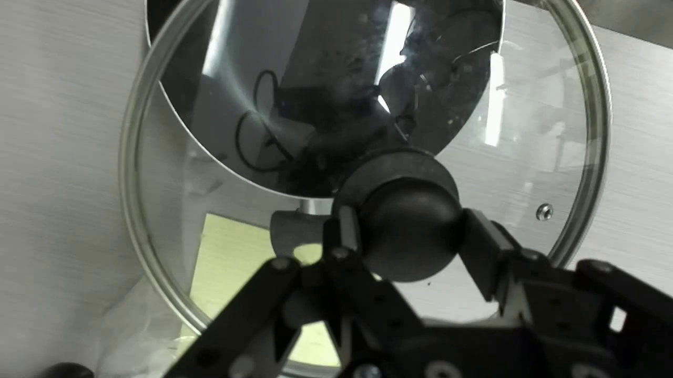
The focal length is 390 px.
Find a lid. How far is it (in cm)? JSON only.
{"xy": [312, 83], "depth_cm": 19.2}
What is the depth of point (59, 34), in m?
0.37
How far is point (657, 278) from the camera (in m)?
0.46
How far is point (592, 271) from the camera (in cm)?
11.7
